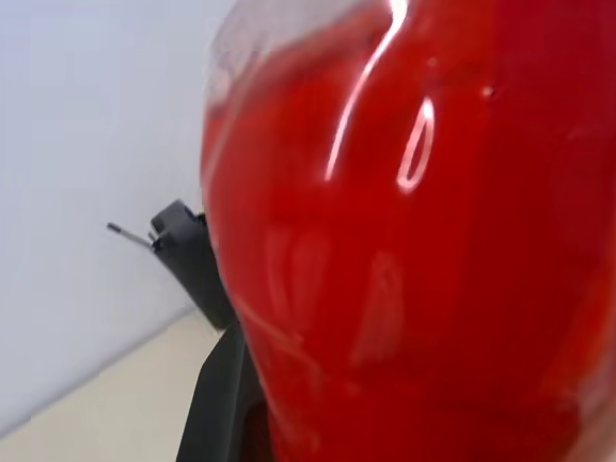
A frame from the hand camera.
Q1. what depth is the point at (174, 237) at
A: 947 mm
B: 435 mm
A1. B

Q2. Estimate how far from the lens the point at (151, 251) is.
A: 484 mm
B: 700 mm
A2. A

Q3. Is the point at (160, 309) less than 300 mm out from the lens?
A: Yes
B: No
A3. B

Q4. How far does the point at (183, 458) lie from the point of view of this shot?
A: 60 mm
B: 33 mm
A4. A

Q5. Between the point at (183, 458) and the point at (221, 413), what's the distance? No need to be exact.
A5. 8 mm

Q6. What's the camera's distance to the point at (293, 45)?
A: 70 mm
B: 224 mm
C: 126 mm
D: 400 mm
A6. B

Q7. does the camera sit more than 100 mm from the point at (246, 397)
A: Yes
B: No
A7. B

Q8. Estimate how far the point at (174, 237) lies from the point at (246, 397) in the physical scene.
A: 97 mm
B: 396 mm
C: 196 mm
D: 48 mm
A8. B

